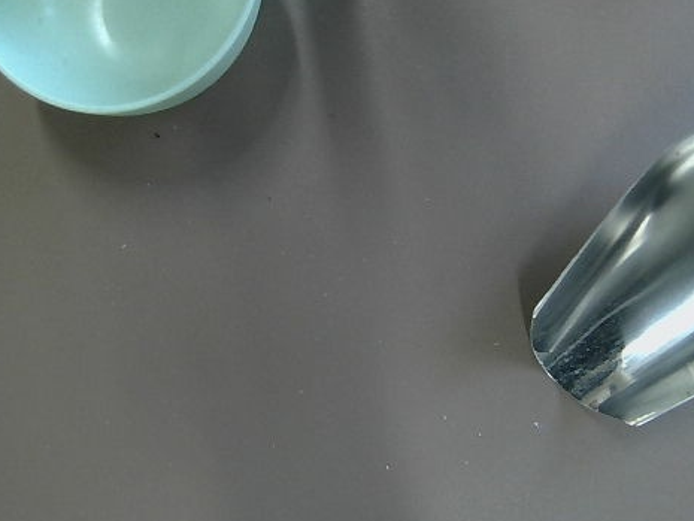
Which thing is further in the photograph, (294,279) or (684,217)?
(294,279)

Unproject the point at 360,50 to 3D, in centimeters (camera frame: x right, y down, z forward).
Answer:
(0.7, -10.2, 34.1)

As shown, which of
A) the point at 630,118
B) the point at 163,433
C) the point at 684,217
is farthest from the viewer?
the point at 163,433

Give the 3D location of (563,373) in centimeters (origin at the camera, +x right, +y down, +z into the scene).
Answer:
(10.1, 5.3, 31.9)

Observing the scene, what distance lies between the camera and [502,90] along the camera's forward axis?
0.333m

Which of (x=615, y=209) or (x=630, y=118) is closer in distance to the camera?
(x=615, y=209)

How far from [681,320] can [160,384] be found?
0.814ft

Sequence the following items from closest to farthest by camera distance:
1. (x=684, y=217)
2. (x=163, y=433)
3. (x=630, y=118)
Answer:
(x=684, y=217) → (x=630, y=118) → (x=163, y=433)

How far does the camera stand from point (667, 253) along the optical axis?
0.295 meters

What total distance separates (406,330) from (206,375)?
0.103m

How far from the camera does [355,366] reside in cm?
33.7

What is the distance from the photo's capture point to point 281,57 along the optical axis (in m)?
0.346

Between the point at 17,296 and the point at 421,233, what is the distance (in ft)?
0.686

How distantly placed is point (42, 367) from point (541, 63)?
0.953 feet

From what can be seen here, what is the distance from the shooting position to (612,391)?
1.016 feet

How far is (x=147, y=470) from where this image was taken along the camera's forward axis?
1.141 feet

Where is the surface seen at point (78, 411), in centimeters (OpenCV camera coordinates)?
(-13.7, 7.7, 35.3)

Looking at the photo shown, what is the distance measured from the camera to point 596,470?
323 millimetres

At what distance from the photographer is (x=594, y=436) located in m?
0.323

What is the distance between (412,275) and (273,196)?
79 millimetres

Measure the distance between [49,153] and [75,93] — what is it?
0.183 ft

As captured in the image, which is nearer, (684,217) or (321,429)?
(684,217)

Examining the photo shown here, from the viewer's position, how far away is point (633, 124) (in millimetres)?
325
